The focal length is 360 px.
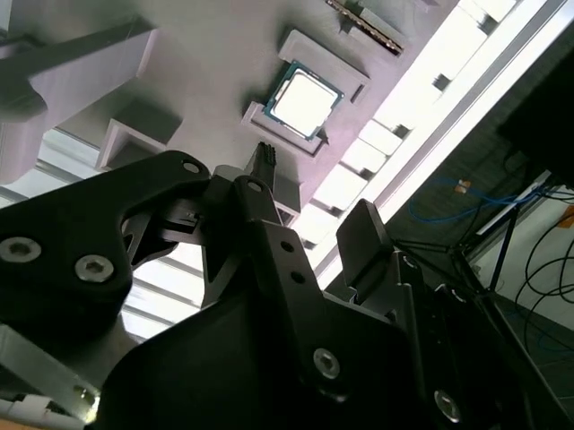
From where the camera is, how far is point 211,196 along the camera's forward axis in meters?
0.112

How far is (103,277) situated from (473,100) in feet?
0.831

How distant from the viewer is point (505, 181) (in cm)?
124.3

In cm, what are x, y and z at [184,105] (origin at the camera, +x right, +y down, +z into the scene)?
(-6.7, -7.0, 23.3)

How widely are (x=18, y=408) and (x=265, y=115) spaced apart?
92.5 cm

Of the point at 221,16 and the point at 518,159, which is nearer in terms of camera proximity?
the point at 221,16

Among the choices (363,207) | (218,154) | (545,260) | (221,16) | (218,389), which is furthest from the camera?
(545,260)

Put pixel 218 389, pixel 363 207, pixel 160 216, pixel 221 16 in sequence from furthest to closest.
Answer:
1. pixel 221 16
2. pixel 363 207
3. pixel 160 216
4. pixel 218 389

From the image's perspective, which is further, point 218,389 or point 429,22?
point 429,22

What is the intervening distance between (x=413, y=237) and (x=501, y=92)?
1219 millimetres

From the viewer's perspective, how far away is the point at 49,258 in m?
0.064

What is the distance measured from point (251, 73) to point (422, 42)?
0.106 meters

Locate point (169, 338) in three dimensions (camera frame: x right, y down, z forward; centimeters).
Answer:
(-2.1, 2.3, 6.5)

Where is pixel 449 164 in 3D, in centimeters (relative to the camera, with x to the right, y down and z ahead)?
(56.1, -16.4, 121.2)

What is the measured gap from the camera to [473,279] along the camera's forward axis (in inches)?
44.90

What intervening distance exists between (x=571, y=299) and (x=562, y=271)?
0.182 meters

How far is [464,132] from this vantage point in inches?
9.90

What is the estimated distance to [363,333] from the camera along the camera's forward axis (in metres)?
0.084

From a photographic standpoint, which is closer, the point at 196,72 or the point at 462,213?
the point at 196,72

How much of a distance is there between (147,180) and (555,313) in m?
1.806

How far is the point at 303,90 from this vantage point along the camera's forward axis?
0.215m

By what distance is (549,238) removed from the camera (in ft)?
3.940

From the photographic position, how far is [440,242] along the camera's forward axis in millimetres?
1400
